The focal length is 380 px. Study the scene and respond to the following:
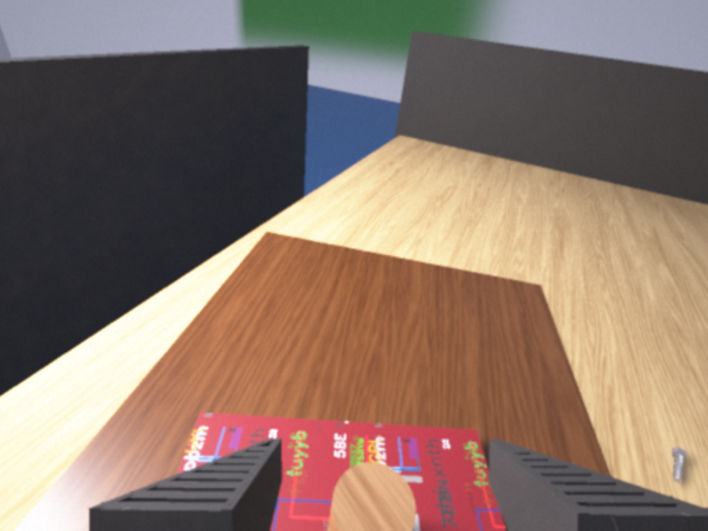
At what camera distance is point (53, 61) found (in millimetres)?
449

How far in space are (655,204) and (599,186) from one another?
0.325 feet

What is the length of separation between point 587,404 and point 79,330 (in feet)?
2.252

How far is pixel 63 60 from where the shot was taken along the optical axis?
45.8 centimetres

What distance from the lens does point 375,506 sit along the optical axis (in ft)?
0.546

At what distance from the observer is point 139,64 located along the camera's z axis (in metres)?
0.546

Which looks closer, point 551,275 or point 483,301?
point 483,301

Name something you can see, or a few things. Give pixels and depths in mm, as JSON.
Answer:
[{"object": "bolt", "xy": [678, 463], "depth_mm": 260}, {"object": "cylinder", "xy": [372, 501], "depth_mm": 168}]

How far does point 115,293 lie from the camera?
63.4 cm

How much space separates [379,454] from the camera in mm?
236

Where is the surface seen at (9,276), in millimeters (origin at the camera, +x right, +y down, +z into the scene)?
(-439, 14, 479)

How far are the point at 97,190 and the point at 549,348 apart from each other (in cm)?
61.9

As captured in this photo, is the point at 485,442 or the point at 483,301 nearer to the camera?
the point at 485,442

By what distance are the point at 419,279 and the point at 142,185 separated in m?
0.486

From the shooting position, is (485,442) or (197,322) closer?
(485,442)

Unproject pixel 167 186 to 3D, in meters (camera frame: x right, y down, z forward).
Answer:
(-0.328, -0.139, 0.661)

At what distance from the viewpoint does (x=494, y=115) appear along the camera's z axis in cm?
80.5

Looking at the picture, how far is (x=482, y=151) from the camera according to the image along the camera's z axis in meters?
0.850
